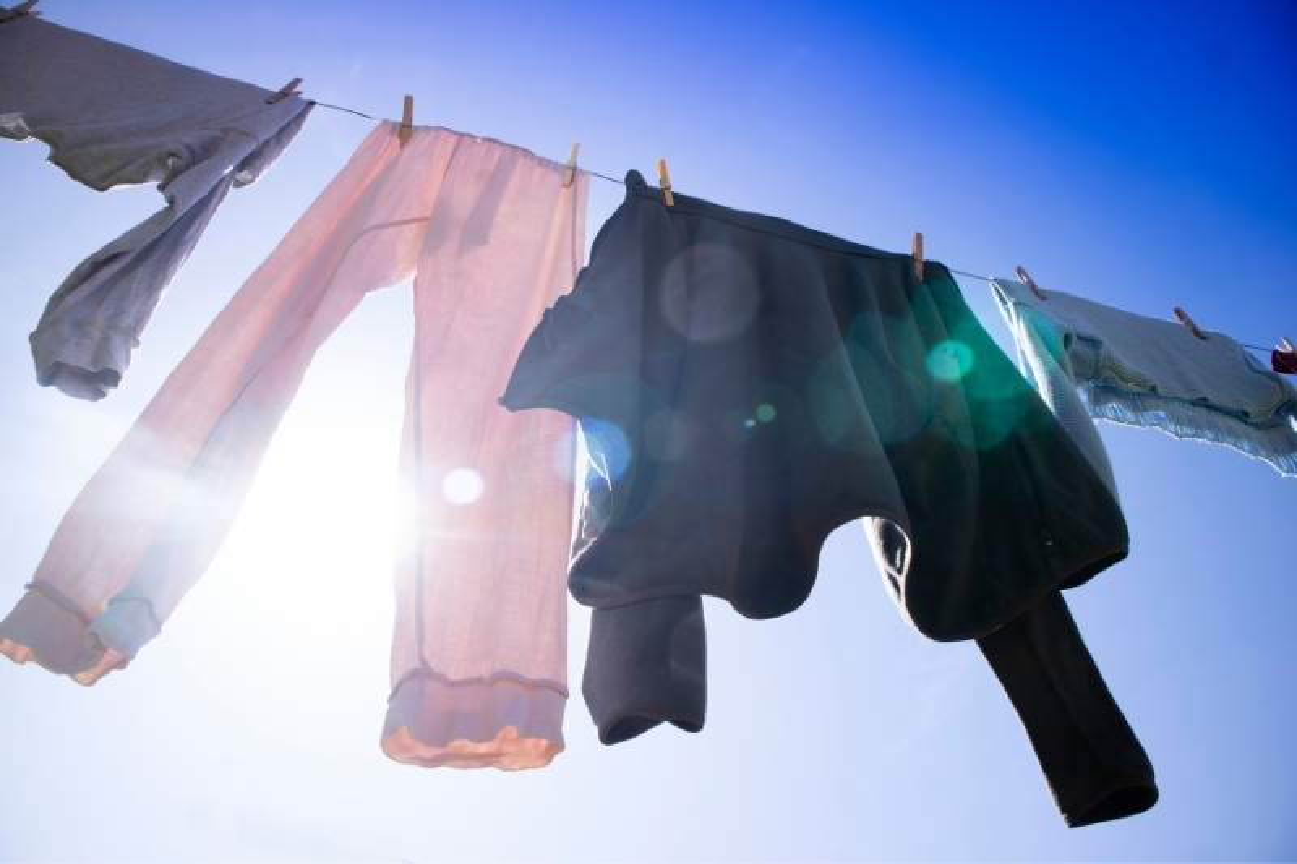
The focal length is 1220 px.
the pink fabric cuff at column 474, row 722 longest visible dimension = 15.0 cm.
